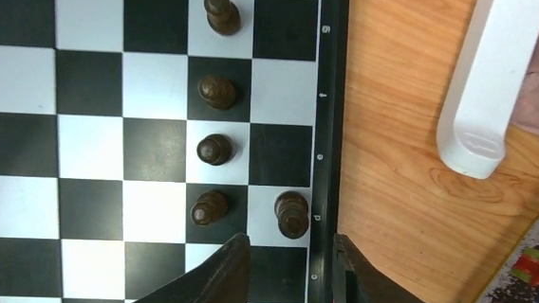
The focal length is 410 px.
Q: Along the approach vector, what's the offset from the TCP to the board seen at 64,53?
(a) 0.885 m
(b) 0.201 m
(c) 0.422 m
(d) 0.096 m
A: d
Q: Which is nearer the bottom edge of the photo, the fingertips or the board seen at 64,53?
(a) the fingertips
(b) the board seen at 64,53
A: a
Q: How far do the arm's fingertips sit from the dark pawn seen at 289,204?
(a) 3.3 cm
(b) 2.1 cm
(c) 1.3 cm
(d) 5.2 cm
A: d
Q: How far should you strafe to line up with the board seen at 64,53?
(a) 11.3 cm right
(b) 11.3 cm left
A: b
